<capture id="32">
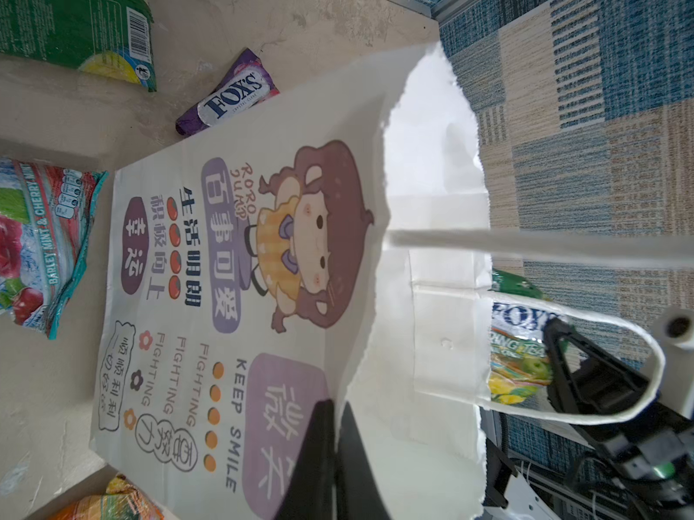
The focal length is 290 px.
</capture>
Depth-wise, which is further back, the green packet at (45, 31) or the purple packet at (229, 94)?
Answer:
the purple packet
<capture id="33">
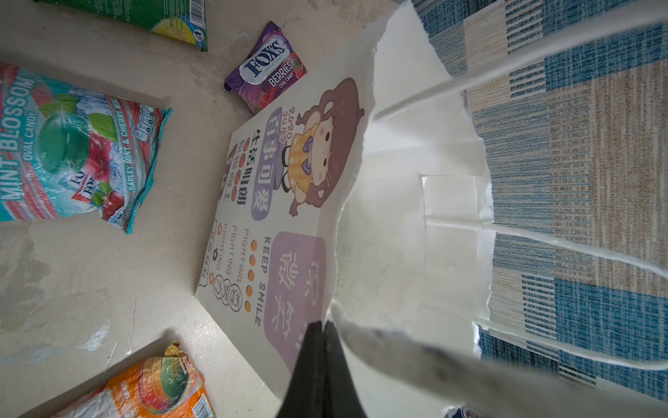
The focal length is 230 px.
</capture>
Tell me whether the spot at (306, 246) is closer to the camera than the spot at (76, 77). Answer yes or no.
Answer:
yes
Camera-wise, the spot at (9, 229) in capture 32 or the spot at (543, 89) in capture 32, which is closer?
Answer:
the spot at (9, 229) in capture 32
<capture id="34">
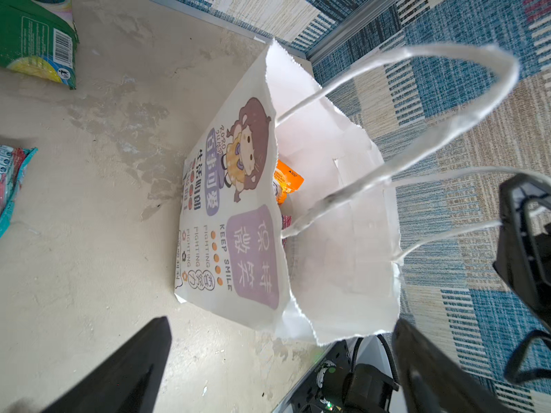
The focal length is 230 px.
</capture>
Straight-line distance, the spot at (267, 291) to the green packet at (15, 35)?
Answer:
37.2 cm
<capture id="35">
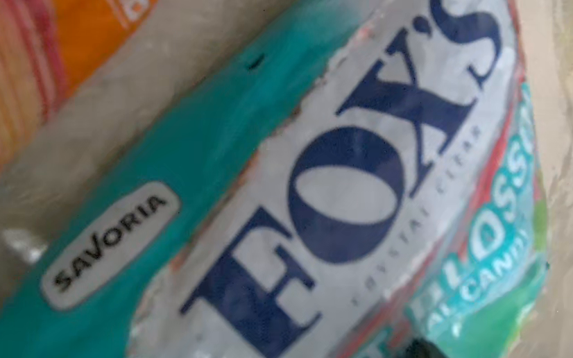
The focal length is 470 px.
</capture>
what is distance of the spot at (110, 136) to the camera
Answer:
8.6 cm
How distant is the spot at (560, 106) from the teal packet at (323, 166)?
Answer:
17.4 cm
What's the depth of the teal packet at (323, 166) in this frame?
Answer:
7.7 cm
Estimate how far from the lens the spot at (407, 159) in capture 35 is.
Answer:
8.2 cm
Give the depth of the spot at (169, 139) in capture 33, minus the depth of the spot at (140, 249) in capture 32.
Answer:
7.9 cm
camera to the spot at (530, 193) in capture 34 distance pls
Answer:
14.5 cm
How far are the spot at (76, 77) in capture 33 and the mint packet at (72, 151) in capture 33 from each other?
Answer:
8.9 cm
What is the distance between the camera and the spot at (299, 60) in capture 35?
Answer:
8.4 cm
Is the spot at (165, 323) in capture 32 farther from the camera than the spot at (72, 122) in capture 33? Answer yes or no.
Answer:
no
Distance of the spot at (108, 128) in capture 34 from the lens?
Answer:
32.1 cm
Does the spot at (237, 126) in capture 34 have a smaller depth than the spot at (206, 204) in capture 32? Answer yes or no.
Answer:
no
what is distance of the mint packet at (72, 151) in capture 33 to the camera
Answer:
19.9 cm
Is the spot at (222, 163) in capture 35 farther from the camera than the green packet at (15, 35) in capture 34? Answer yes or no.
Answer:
no
